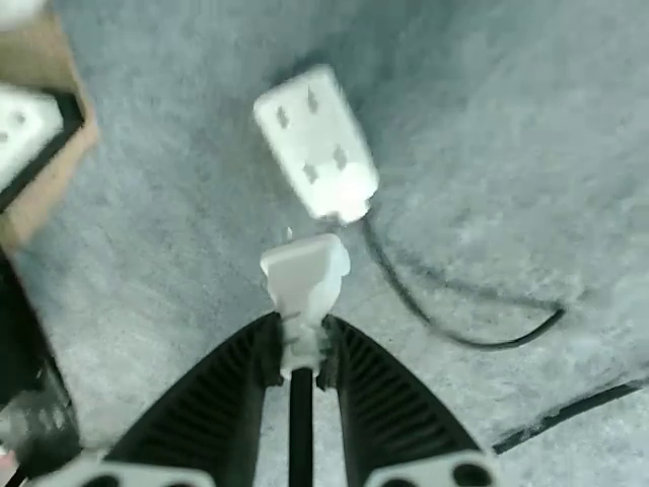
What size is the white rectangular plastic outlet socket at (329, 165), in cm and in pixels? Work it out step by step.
True span ≈ 5.6 cm
Opposite edges: (287, 81), (356, 219)
Span in pixels = √((356 − 287)² + (219 − 81)²) = 154 px
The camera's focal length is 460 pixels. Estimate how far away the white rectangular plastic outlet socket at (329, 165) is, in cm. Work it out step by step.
Depth = focal length × true span ÷ span in pixels = 460 × 5.6 ÷ 154 = 16.7 cm
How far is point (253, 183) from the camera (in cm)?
18.3
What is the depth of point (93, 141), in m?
0.17
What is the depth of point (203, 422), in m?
0.09
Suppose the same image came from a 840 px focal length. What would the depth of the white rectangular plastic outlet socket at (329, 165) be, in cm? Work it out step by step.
Depth = focal length × true span ÷ span in pixels = 840 × 5.6 ÷ 154 = 30.5 cm
